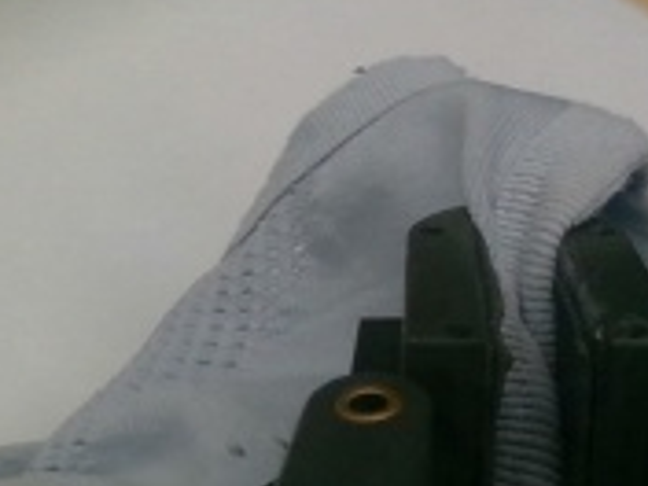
### Compared with the surface at (601,465), is the surface at (259,388) closer to the camera? Write 1 for yes and 0 for no.
0

### Compared with the surface at (613,395), is the surface at (167,274) closer to the camera? Write 1 for yes and 0 for no.
0

### Compared with the surface at (112,347), is the surface at (226,82) closer to the camera? Write 1 for yes and 0 for no.
0

### Range to the surface at (484,196)? Reply in plain English.
Looking through the camera, the surface at (484,196) is about 11.6 cm away.

### What's the as-the-crow-flies distance from the surface at (226,82) to the surface at (613,395)? Reply in plain English.
The straight-line distance between the surface at (226,82) and the surface at (613,395) is 19.9 cm.

